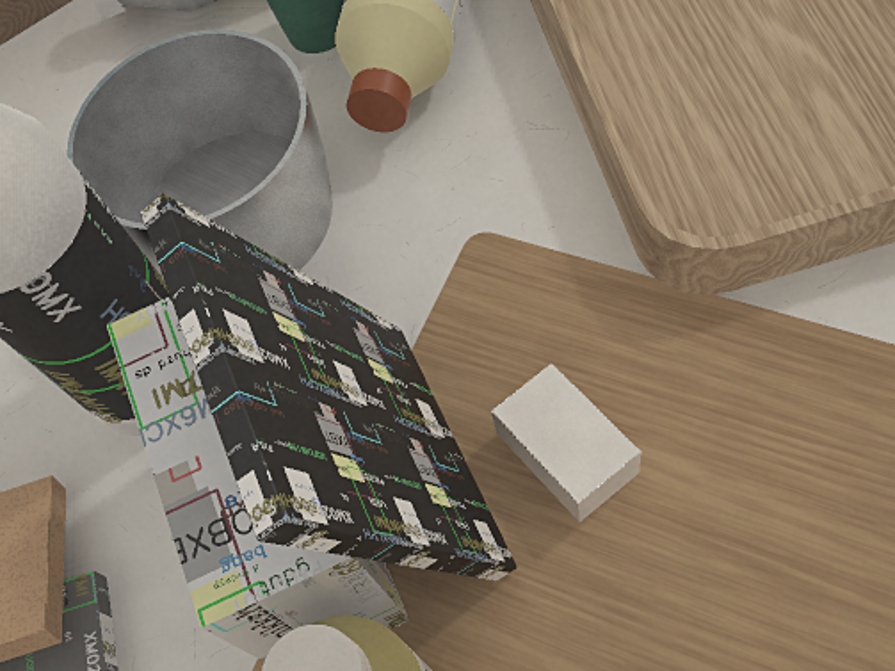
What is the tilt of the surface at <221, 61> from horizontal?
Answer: about 87°
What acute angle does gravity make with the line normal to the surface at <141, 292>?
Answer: about 90°
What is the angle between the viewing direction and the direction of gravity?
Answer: about 31°
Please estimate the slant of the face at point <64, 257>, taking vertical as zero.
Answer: about 1°
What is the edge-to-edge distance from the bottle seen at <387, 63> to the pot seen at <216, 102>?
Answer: about 1.8cm
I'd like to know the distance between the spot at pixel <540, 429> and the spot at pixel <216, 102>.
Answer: about 24.7cm
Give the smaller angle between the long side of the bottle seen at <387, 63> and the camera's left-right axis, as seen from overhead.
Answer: about 80°
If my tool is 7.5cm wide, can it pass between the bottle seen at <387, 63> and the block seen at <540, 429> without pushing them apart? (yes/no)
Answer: yes
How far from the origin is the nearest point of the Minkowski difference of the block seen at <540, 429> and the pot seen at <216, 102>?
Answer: about 13.0cm
